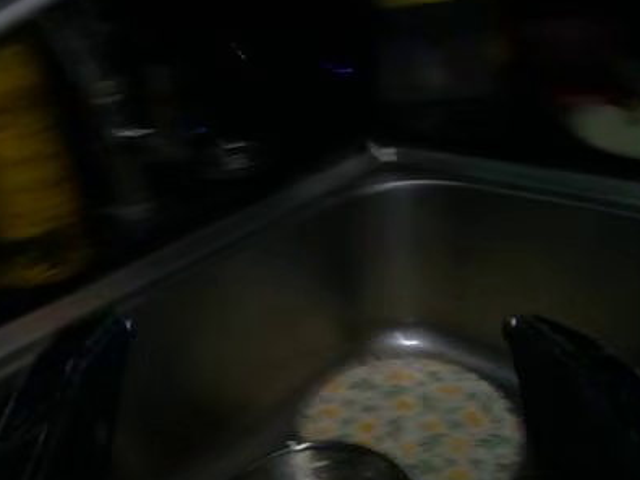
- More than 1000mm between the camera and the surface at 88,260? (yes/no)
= No
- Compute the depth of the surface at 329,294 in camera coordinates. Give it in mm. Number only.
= 607
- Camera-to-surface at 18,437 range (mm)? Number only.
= 72
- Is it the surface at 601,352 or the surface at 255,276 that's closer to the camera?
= surface at 601,352
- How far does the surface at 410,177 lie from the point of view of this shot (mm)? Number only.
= 611
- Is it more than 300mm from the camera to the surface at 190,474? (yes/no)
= Yes
